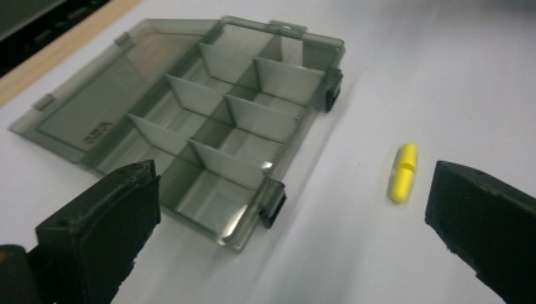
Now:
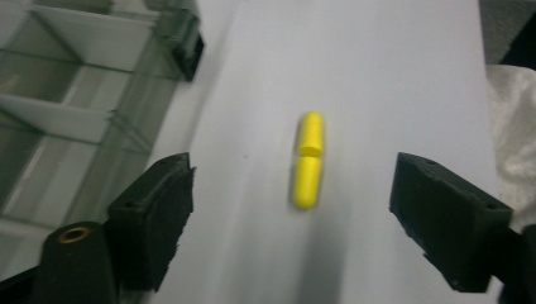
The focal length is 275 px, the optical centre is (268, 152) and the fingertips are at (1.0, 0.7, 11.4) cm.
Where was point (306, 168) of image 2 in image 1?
[403, 175]
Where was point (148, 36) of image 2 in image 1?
[318, 81]
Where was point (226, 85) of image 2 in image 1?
[350, 119]
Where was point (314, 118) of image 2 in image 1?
[411, 146]
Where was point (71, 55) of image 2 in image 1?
[258, 87]
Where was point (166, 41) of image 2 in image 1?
[325, 85]
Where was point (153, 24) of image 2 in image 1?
[323, 75]
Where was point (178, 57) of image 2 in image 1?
[329, 95]
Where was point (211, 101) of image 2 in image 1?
[339, 127]
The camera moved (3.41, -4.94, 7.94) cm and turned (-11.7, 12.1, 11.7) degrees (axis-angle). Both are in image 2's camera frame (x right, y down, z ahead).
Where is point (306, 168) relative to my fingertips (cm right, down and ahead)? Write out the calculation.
Same point in image 1: (403, 175)
Lens distortion: small
Without the rotation = (403, 175) rotated by (11.7, -12.1, -11.7) degrees = (334, 99)
Parallax in y = 99 - 168 = -69 px
Pixels from centre = 99 - 152 = -53 px
Depth = (focal length · move down - pixels from centre · move ahead) / parallax = (275 · (-4.94) - (-53) · 7.94) / (-69) = (-1358.5 - (-420.82)) / (-69) = -937.68 / (-69) = 13.6 cm
Right of the camera = (x - centre x) · depth / focal length = (306 - 268) · 13.6 / 275 = 1.9 cm
Down from the camera = (y - centre y) · depth / focal length = (168 - 152) · 13.6 / 275 = 0.8 cm
Offset = (right, down, depth) - fingertips = (1.9, 0.8, 13.6) - (1.0, 0.7, 11.4) = (0.9, 0.1, 2.2) cm
If I closed now, would that point be between the fingertips? no
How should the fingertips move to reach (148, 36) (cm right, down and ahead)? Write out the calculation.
Same point in image 1: (318, 81)
Lens distortion: small
Without the rotation = (318, 81) rotated by (11.7, -12.1, -11.7) degrees = (239, 15)
Parallax in x = 239 - 148 = 91 px
Pixels from centre = 239 - 268 = -29 px
Depth = (focal length · move right - pixels from centre · move ahead) / parallax = (275 · 3.41 - (-29) · 7.94) / 91 = (937.75 - (-230.26)) / 91 = 1168.01 / 91 = 12.8 cm
Right of the camera = (x - centre x) · depth / focal length = (148 - 268) · 12.8 / 275 = -5.6 cm
Down from the camera = (y - centre y) · depth / focal length = (36 - 152) · 12.8 / 275 = -5.4 cm
Offset = (right, down, depth) - fingertips = (-5.6, -5.4, 12.8) - (1.0, 0.7, 11.4) = (-6.6, -6.1, 1.4) cm
If I closed now, would that point be between the fingertips? no
